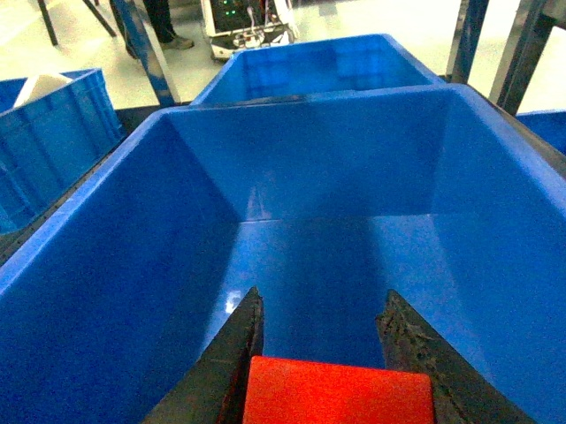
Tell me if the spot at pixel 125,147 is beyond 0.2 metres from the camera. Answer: Yes
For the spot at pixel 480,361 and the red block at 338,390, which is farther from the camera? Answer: The spot at pixel 480,361
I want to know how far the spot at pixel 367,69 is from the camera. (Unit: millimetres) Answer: 774 millimetres
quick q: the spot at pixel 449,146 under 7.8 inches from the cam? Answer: No
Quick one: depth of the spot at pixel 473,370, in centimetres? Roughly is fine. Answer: 7 centimetres
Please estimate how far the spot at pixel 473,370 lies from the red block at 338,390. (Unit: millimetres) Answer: 28 millimetres
